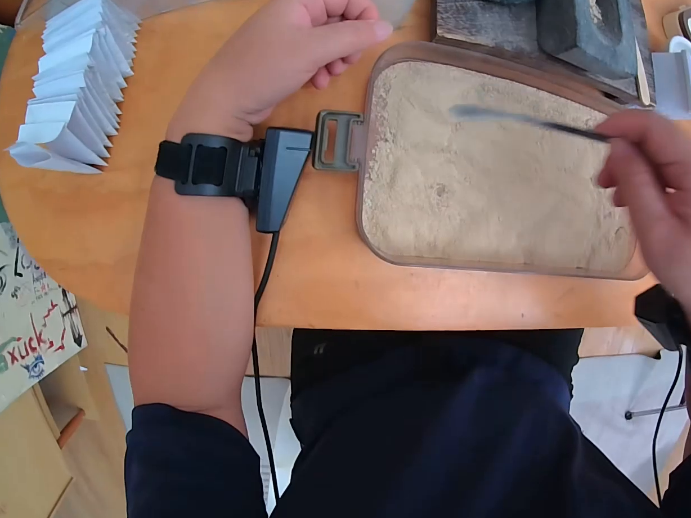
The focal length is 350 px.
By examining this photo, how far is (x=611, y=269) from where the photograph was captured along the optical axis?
0.856 ft

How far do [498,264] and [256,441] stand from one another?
0.292 meters

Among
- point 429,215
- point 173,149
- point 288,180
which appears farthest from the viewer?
point 429,215

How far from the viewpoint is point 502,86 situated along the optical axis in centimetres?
23.5

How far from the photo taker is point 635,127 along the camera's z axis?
0.391 ft

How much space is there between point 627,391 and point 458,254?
145.8 cm

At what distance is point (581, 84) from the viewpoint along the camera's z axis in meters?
0.226

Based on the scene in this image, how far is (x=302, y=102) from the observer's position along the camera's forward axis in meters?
0.243

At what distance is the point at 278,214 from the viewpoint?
226 mm

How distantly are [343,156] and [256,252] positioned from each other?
98mm

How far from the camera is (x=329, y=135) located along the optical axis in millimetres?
215

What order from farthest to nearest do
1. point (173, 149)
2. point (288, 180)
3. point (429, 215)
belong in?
point (429, 215), point (288, 180), point (173, 149)

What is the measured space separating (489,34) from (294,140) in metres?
0.159

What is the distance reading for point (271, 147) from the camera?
0.206 meters

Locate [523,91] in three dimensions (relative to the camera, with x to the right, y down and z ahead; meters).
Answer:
(0.140, -0.144, 0.236)

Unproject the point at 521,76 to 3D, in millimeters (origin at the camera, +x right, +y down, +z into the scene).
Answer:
(136, -155, 230)

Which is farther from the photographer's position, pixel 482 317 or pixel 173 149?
pixel 482 317

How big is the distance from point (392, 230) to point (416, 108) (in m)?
0.095

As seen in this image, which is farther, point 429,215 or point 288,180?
point 429,215

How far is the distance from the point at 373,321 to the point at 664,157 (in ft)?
0.773

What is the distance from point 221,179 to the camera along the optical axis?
0.193m

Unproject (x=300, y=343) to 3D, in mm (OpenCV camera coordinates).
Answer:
(-57, 103, 420)

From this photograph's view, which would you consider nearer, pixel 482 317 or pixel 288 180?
pixel 288 180
